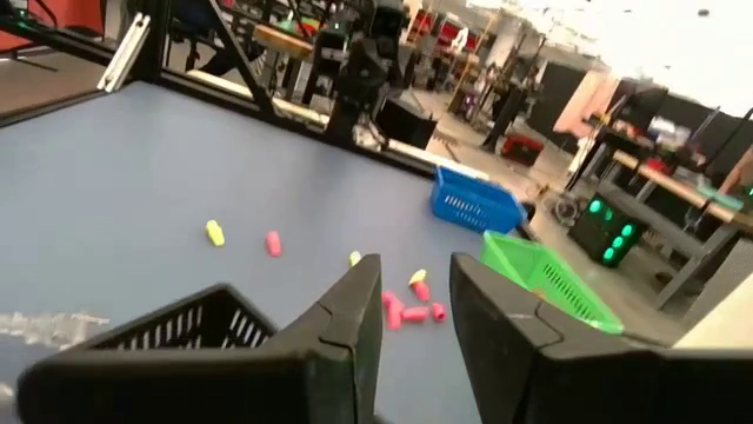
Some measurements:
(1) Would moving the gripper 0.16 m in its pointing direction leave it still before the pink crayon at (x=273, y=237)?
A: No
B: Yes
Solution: B
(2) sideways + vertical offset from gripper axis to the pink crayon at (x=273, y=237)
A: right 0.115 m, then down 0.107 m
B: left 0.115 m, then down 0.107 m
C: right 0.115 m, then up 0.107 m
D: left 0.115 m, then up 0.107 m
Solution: B
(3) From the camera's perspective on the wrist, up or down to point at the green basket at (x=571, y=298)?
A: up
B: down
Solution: B
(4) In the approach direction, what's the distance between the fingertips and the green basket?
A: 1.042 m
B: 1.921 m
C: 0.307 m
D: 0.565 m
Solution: C
